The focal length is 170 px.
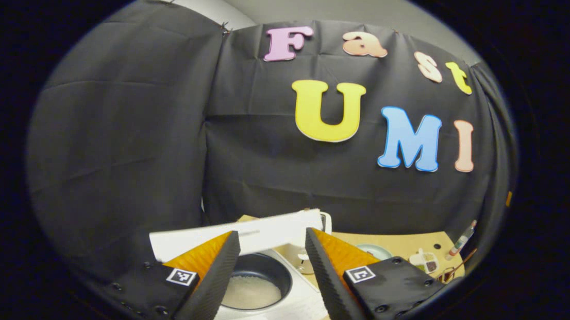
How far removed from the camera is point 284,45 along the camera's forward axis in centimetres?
75.4

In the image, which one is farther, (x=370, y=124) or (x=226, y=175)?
(x=226, y=175)

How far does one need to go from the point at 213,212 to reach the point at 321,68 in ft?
3.903

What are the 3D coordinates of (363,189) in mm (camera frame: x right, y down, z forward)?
(395, 162, 745)

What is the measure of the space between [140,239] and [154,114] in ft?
2.332

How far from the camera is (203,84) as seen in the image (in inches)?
31.63

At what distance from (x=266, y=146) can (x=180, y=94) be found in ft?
1.865

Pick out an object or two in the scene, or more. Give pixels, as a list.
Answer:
- rice cooker [268, 303]

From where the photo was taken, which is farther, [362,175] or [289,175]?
[289,175]

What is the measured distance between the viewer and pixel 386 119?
26.36 inches

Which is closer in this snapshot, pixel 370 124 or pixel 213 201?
pixel 370 124

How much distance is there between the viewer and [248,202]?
90.7 centimetres

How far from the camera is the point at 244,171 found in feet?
2.894

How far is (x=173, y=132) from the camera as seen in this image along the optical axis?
679 millimetres

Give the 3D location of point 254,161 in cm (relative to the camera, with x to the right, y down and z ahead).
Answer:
(-16.3, 0.8, 86.4)

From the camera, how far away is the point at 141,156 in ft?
1.731

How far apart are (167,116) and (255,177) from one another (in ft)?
1.957

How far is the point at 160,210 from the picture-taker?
2.030ft
